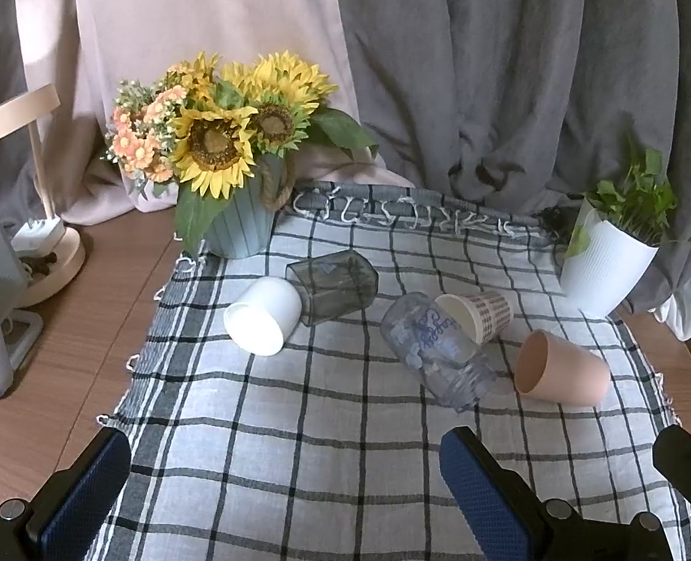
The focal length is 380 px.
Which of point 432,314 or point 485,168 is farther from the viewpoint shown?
point 485,168

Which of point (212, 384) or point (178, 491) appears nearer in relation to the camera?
point (178, 491)

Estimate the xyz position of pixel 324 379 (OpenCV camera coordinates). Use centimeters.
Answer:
(-2.1, 10.2, 37.8)

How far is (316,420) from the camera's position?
34.2cm

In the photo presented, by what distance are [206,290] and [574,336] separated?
20.42 inches

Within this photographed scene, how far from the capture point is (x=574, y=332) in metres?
0.479

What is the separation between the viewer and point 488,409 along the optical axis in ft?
1.215

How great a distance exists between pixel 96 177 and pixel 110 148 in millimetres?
371

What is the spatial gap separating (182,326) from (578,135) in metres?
0.689

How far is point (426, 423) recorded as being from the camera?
1.152 feet

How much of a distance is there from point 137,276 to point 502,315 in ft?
1.601

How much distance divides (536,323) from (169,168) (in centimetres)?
49.6

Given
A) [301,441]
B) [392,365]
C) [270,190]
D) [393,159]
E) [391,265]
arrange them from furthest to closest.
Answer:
[393,159]
[391,265]
[270,190]
[392,365]
[301,441]

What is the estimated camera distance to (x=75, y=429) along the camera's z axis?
0.291 meters

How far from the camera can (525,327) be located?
0.475 metres

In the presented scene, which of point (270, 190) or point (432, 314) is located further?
point (270, 190)

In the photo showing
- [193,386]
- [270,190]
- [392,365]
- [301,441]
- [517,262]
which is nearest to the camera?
[301,441]

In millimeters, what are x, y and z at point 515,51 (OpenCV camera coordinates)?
(273, -352, 457)

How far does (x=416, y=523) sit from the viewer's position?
27.2 cm

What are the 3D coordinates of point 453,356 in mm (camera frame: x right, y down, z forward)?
(102, 68, 337)

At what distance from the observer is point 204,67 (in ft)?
1.229

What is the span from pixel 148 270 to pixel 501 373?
0.492 metres

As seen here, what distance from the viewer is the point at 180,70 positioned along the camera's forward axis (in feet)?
1.109
